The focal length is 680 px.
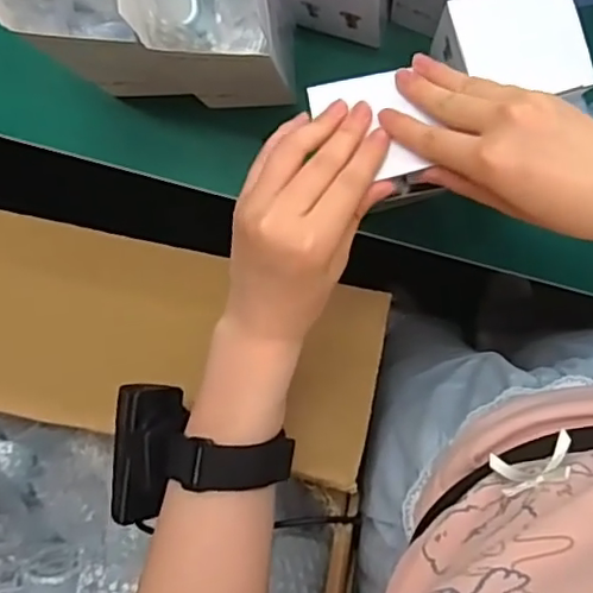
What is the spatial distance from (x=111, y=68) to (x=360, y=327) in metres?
0.27

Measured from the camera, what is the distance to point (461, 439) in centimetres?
41.4

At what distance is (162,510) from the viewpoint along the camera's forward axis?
1.277ft

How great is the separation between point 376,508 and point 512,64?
294 mm

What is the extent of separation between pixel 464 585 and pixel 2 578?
0.59 metres

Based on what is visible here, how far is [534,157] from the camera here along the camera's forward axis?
0.960 ft

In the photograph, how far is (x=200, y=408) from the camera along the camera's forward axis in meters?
0.38

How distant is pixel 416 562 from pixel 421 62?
259mm

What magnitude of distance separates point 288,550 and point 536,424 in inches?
13.12

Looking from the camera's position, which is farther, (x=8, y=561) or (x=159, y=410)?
(x=8, y=561)

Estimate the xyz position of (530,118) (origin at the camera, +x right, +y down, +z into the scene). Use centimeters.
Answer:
(10.8, -8.2, 29.1)

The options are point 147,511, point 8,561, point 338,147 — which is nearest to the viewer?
point 338,147

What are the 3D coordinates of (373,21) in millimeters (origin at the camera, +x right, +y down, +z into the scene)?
(55, -197, 463)

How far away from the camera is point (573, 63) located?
35.6 centimetres

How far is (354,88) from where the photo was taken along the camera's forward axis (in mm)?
370

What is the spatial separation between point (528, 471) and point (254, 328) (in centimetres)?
15.6

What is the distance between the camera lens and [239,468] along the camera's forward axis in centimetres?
37.4

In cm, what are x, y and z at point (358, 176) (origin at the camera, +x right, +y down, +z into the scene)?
(3.2, -6.1, 33.7)

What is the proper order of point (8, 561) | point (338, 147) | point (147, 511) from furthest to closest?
point (8, 561) > point (147, 511) > point (338, 147)

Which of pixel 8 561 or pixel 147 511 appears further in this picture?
pixel 8 561

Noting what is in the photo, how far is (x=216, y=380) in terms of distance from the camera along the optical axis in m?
0.38

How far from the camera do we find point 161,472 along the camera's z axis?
38.8cm
